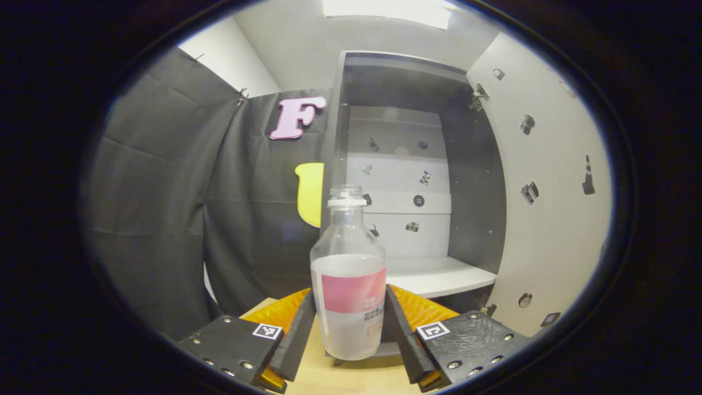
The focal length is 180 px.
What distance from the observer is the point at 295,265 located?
0.787m

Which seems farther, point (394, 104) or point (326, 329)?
point (394, 104)

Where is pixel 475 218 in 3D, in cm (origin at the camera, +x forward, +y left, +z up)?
(40.7, -36.3, -6.3)

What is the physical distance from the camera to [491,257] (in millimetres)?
305

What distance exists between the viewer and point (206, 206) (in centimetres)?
80.2

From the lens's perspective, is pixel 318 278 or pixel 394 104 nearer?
pixel 318 278

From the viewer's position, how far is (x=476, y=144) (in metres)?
0.392

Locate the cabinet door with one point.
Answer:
(548,186)

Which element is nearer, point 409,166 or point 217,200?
point 409,166

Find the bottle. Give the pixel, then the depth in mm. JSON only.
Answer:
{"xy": [348, 274], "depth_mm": 101}

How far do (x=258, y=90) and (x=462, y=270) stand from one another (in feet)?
9.539

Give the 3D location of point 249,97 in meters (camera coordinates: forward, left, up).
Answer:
(1.044, 0.830, 0.963)

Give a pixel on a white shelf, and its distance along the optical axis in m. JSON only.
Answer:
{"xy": [433, 277], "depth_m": 0.352}

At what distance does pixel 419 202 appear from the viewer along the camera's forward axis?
0.577 metres

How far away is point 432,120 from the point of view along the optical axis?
633 millimetres

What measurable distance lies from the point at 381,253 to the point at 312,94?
1290 millimetres

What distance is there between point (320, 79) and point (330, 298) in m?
3.128

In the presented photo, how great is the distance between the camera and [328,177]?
273 millimetres

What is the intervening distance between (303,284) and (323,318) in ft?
2.648

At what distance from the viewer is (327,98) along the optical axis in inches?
39.25
